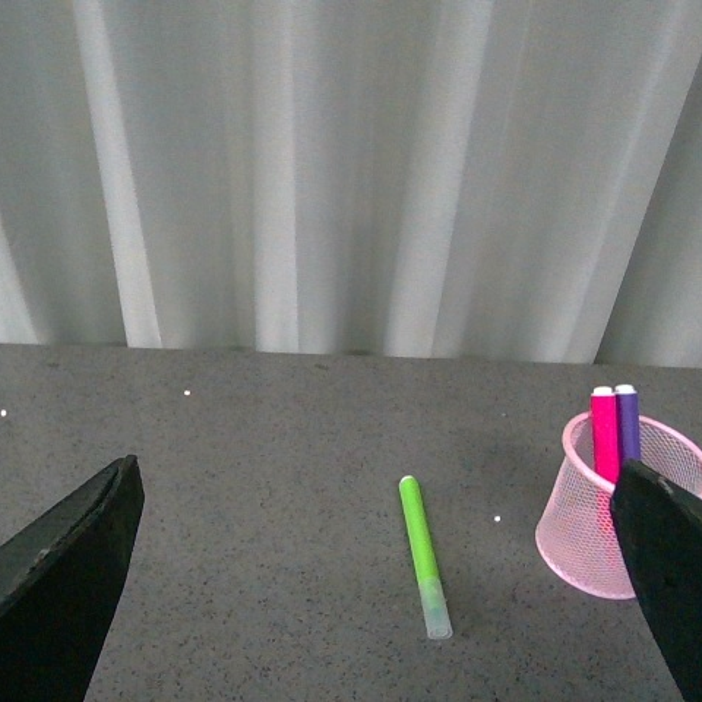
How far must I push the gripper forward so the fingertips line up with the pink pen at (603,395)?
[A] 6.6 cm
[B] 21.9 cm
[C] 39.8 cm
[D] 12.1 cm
[B] 21.9 cm
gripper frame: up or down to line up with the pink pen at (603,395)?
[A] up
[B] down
[B] down
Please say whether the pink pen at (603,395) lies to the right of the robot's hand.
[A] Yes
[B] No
[A] Yes
